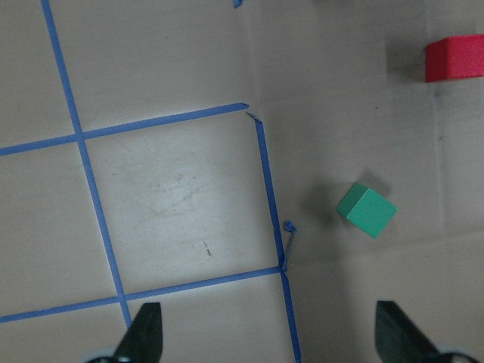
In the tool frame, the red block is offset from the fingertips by 0.237 m right, 0.177 m up and 0.280 m forward.
